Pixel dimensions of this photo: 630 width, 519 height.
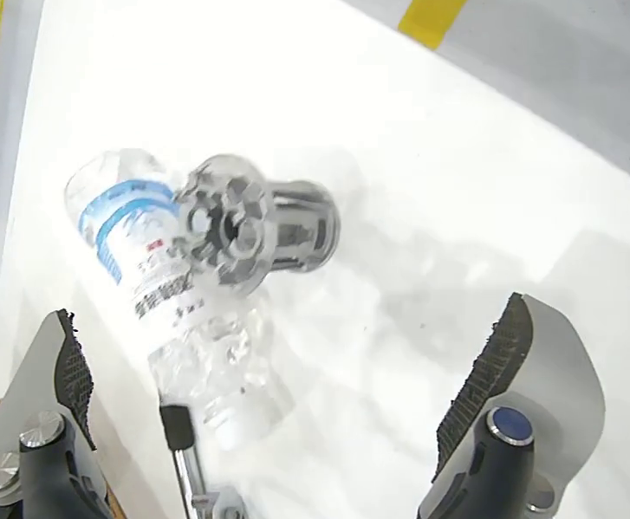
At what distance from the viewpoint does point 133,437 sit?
0.340m

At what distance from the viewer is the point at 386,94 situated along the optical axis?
0.186 metres

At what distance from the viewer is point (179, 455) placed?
269 millimetres

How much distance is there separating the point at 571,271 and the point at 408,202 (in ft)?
0.222

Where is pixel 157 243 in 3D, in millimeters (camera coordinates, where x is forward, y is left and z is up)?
(200, 80, 7)

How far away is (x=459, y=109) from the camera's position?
0.554 ft

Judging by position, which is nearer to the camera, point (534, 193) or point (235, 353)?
point (534, 193)

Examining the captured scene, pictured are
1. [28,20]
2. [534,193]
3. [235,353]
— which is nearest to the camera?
[534,193]

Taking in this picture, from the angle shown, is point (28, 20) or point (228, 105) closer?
point (228, 105)

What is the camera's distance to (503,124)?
160 mm

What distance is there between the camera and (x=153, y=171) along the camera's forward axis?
23.2 centimetres

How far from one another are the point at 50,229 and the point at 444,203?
0.397 meters

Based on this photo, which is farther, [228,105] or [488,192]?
[228,105]

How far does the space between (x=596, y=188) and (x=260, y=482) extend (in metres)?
0.232

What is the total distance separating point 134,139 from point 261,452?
238 mm

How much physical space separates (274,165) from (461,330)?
0.127 meters

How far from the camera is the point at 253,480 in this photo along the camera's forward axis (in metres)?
0.250

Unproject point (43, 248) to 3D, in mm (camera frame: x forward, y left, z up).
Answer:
(416, 291, 12)

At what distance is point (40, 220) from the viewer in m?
0.418

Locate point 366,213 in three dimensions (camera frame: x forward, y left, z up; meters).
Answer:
(0.195, -0.021, 0.021)

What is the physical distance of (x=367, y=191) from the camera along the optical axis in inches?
7.65

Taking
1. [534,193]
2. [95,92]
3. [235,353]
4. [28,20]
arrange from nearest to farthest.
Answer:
1. [534,193]
2. [235,353]
3. [95,92]
4. [28,20]

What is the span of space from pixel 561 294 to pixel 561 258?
0.042ft
